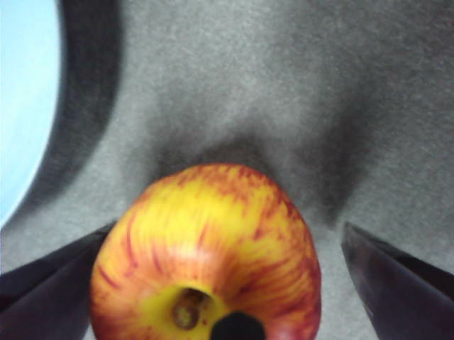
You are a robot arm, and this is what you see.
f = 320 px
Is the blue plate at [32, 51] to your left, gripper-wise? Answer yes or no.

Yes.

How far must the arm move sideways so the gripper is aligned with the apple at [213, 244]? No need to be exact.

5 millimetres left.

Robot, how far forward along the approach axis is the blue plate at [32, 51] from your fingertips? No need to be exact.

17 millimetres.

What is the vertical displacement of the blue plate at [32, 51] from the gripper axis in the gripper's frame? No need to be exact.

70 millimetres up.

